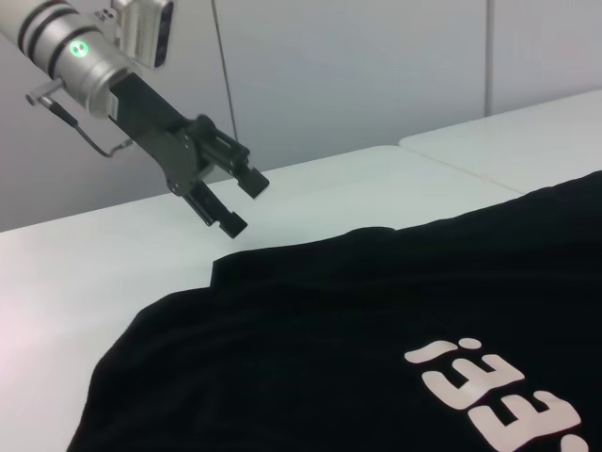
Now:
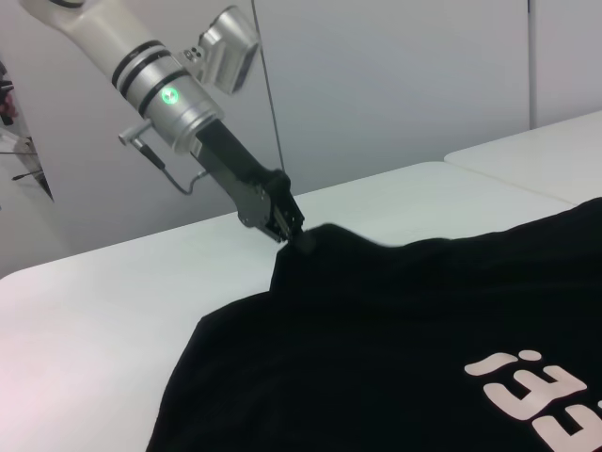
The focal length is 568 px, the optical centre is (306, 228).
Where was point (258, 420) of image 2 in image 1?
[191, 409]
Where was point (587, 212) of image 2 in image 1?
[534, 201]
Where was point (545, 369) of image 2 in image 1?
[483, 358]
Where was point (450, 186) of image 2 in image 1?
[402, 172]
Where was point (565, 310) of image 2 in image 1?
[507, 298]
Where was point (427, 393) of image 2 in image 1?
[366, 381]
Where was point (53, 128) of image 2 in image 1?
out of view
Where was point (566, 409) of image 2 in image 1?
[502, 399]
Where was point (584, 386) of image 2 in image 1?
[522, 376]
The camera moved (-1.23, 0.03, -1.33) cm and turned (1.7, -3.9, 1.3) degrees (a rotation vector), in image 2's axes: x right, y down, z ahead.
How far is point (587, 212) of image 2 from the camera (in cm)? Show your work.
Same point in image 1: (534, 201)
Lens distortion: small
With the camera's turn undone = (534, 201) rotated by (-1.7, 3.9, -1.3) degrees = (579, 212)
Parallax in x = 579 − 587 = -8 px, too small to triangulate
Estimated depth ≈ 55.0 cm
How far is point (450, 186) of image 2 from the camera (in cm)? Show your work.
Same point in image 1: (402, 172)
Lens distortion: small
With the camera's turn undone = (402, 172) rotated by (-1.7, 3.9, -1.3) degrees = (441, 186)
Parallax in x = 441 − 450 = -9 px, too small to triangulate
Estimated depth ≈ 68.9 cm
